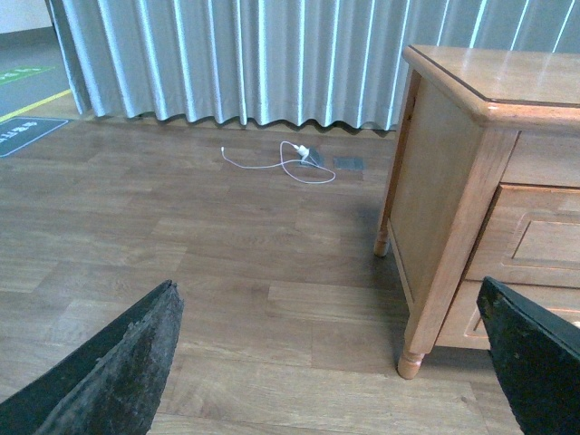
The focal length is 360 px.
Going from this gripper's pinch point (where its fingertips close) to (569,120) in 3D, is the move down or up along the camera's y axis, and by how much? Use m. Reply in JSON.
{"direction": "up", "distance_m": 0.126}

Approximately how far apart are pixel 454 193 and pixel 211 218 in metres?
0.809

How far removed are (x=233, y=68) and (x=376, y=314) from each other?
4.356 feet

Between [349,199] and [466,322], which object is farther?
[349,199]

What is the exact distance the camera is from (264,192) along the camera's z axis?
1.281 meters

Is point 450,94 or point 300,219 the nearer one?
point 450,94

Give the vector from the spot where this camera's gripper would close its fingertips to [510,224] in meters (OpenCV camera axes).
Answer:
(0.271, -0.019, 0.354)

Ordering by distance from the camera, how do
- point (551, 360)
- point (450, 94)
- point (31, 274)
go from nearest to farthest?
point (551, 360) → point (450, 94) → point (31, 274)

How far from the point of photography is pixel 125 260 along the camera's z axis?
0.952m

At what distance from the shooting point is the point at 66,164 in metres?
1.412

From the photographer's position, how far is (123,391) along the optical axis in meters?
0.075

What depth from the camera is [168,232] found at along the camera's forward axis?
1.061 m

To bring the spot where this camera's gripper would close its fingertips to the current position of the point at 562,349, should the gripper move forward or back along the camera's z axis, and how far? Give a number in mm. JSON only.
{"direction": "back", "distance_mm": 29}

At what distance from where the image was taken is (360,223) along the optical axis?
3.741 feet

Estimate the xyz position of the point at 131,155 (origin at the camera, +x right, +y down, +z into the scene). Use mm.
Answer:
(-659, -281, 1502)

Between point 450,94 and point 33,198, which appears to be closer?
point 450,94

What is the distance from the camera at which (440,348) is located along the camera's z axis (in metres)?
0.742

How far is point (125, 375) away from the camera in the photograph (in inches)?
2.95

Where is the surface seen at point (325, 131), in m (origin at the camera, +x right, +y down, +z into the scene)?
(0.182, -0.460, 1.832)

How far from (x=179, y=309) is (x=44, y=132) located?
1.972 m

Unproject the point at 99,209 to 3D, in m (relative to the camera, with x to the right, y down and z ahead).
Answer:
(-0.609, -0.041, 1.148)

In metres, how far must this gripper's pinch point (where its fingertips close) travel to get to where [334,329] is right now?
0.716

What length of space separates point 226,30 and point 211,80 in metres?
0.232

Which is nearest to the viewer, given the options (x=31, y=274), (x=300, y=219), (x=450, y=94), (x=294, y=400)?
(x=450, y=94)

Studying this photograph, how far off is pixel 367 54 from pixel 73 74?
138.5 centimetres

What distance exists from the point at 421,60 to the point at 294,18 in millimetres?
1118

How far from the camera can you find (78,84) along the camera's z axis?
1.749m
